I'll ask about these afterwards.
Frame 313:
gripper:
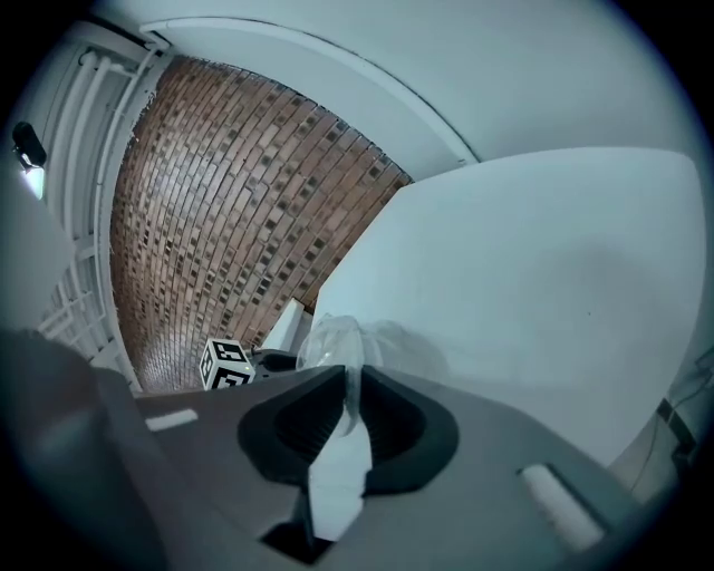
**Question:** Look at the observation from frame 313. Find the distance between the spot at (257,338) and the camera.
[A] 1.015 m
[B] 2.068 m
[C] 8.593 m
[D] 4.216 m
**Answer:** A

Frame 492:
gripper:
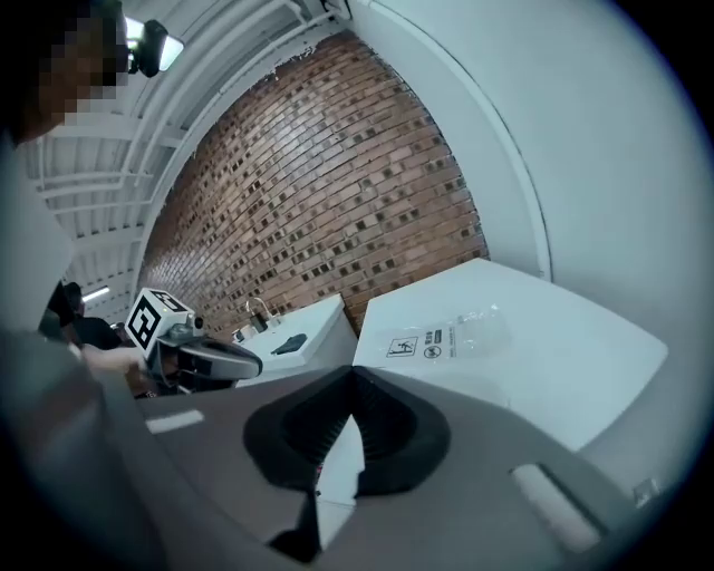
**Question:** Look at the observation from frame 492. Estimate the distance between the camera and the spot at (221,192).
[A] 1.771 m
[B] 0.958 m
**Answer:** B

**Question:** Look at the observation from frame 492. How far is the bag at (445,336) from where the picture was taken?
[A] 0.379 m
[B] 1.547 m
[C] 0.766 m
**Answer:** A

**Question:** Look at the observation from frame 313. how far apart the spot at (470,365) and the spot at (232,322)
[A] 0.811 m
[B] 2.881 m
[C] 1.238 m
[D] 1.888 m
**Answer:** C

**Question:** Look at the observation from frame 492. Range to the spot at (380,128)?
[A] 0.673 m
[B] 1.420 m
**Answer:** A

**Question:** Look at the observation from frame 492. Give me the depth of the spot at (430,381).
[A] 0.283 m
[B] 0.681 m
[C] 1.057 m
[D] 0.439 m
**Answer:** A

